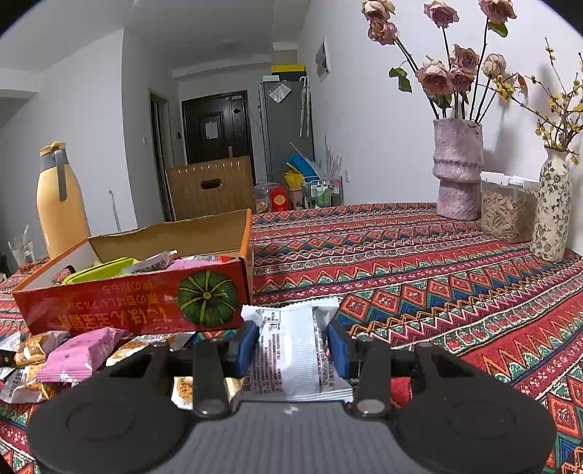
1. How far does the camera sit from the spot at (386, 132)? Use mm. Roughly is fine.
Estimated at 1128 mm.
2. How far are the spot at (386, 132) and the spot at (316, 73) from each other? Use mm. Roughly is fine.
Approximately 1573 mm.
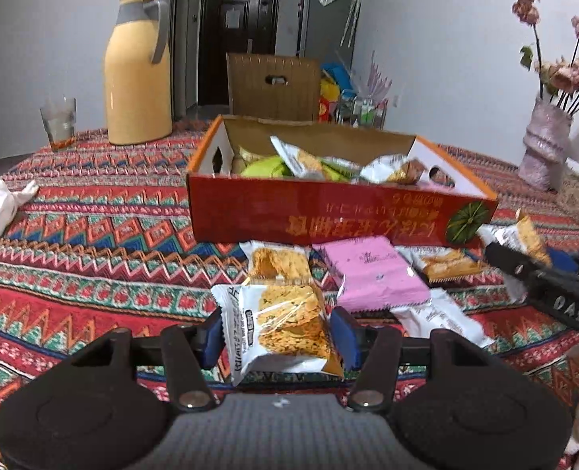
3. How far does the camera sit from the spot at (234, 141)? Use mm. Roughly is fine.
Estimated at 437 mm.
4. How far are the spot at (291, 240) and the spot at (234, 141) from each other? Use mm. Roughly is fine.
Approximately 234 mm.
